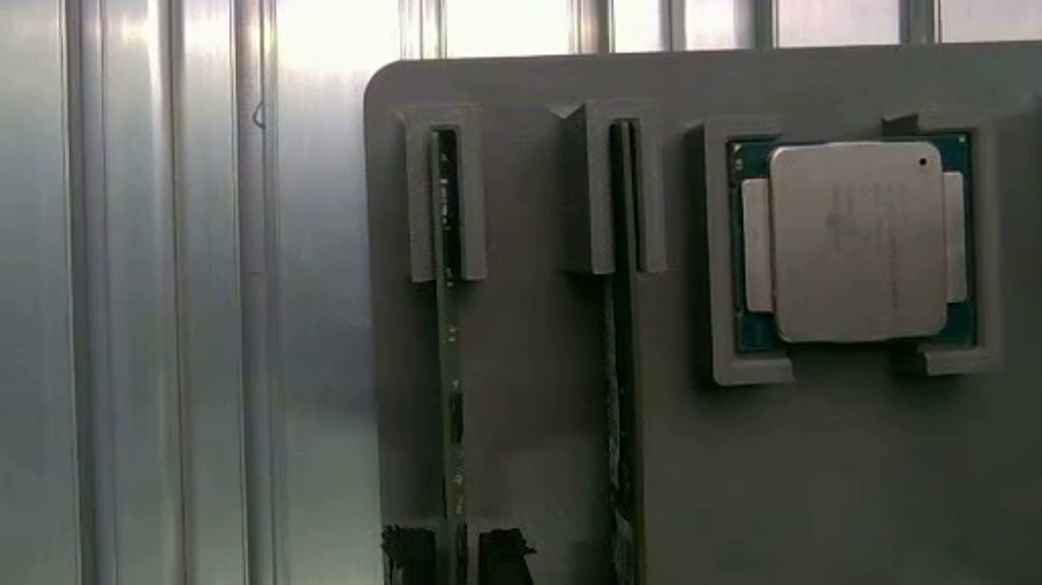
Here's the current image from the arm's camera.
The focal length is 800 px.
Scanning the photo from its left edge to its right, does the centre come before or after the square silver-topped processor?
before
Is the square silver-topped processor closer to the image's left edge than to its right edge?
no
